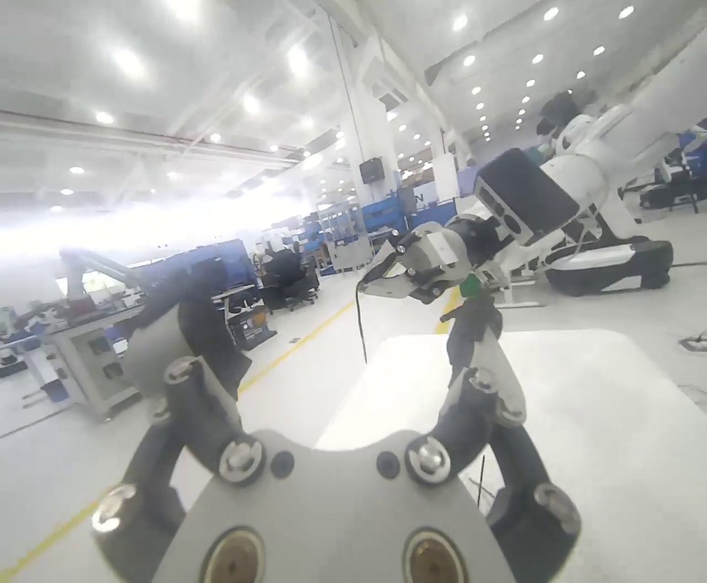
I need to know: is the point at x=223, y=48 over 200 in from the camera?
yes
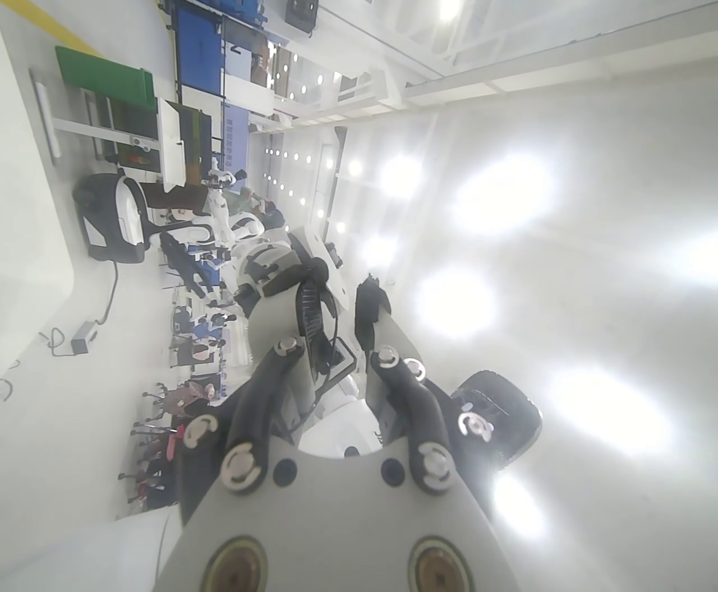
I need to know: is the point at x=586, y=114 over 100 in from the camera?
yes
